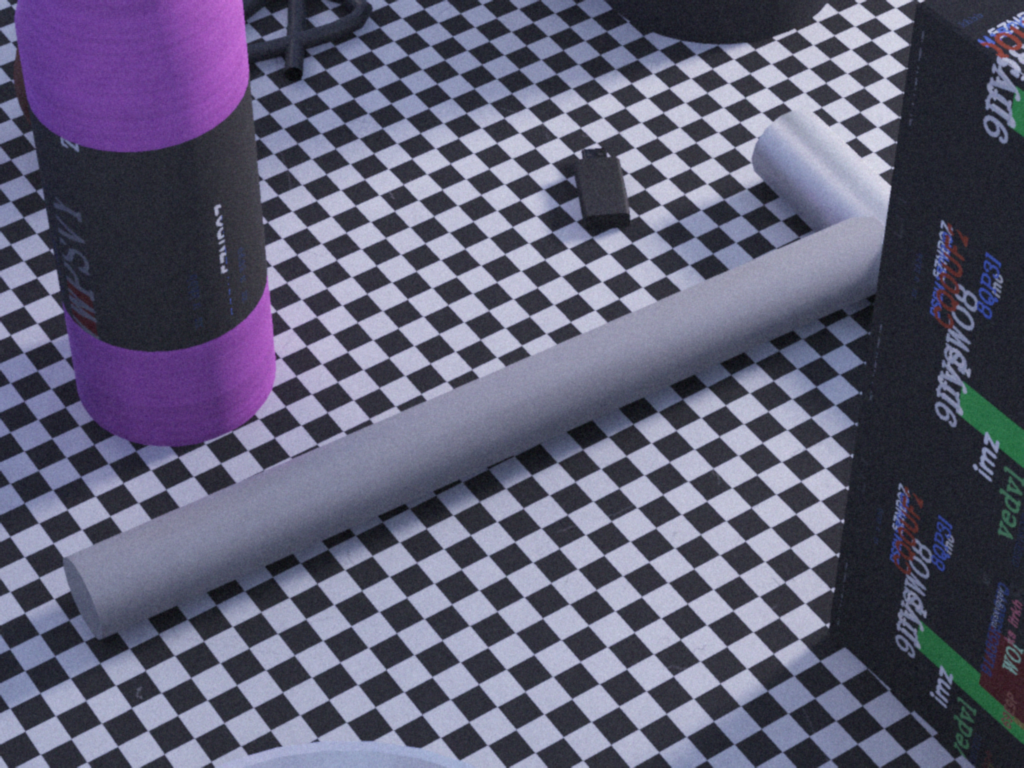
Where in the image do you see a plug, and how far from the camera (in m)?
[601, 190], 0.844 m

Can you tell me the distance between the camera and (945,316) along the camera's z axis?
0.615 metres

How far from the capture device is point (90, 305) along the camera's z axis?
2.434 feet

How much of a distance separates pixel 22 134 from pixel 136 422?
148mm

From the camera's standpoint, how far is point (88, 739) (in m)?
0.704

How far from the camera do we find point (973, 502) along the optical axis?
0.640 metres

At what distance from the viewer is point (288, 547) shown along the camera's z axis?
2.407 ft

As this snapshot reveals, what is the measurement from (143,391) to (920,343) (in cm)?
24.3

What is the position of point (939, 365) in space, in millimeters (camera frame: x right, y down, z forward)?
(101, -4, 626)

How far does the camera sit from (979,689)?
677 millimetres

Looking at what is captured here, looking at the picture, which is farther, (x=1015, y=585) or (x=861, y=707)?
(x=861, y=707)

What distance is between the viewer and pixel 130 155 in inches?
27.34

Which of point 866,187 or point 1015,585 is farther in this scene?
point 866,187

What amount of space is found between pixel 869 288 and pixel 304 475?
18.9cm

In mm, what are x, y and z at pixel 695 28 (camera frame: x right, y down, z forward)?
(63, -121, 901)

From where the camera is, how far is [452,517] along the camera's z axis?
758mm

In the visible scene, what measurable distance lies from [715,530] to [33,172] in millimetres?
263

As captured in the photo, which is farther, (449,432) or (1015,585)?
(449,432)
